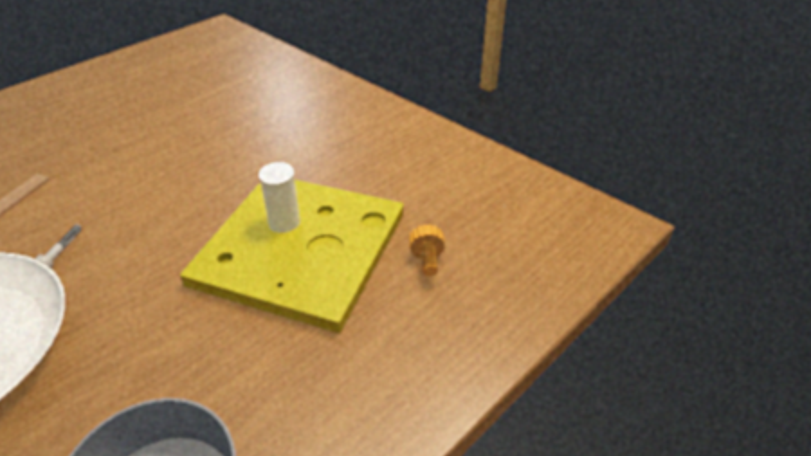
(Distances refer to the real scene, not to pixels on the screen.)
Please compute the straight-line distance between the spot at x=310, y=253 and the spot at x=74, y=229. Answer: 28 cm
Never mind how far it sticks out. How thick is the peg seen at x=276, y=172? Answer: 4 cm
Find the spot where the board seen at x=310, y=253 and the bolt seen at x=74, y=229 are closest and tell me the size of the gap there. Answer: 15 cm
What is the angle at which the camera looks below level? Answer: 42 degrees
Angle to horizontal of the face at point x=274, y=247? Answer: 0 degrees
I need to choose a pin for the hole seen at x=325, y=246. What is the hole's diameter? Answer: 4 cm
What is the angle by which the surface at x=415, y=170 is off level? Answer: 0 degrees
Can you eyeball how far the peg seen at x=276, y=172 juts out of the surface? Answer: 7 cm
